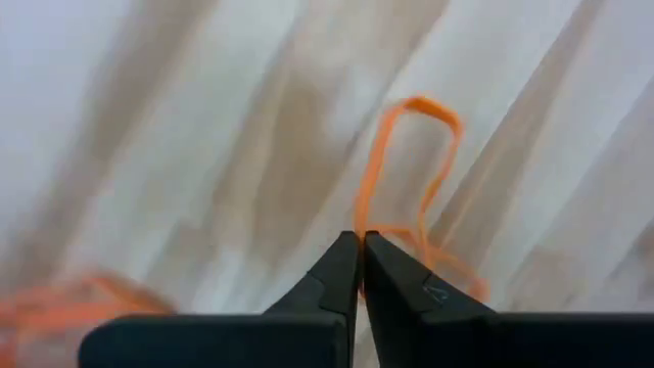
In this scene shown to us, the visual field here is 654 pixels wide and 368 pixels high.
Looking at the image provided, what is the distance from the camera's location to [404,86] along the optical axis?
0.397ft

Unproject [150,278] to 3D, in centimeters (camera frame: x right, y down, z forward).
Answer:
(-6.8, 3.4, 12.4)

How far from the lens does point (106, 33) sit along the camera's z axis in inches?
4.15

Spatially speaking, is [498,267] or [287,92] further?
[498,267]

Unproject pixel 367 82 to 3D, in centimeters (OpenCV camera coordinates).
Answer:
(1.4, -3.8, 11.9)

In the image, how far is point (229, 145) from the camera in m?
0.118

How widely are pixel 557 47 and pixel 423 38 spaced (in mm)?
54

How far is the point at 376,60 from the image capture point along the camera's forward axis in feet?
0.387

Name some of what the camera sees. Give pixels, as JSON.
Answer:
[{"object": "blurred orange band", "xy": [61, 301]}, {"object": "orange rubber band", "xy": [410, 175]}]

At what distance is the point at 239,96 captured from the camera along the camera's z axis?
0.115m

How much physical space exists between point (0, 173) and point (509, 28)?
0.609 feet

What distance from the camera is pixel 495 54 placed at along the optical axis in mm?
123

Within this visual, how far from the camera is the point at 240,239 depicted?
125 mm

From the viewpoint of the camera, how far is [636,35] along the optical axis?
128mm

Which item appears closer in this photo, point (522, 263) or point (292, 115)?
point (292, 115)

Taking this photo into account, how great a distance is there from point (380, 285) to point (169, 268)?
0.281ft

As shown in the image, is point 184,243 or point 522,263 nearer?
point 184,243

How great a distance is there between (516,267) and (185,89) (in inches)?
5.94
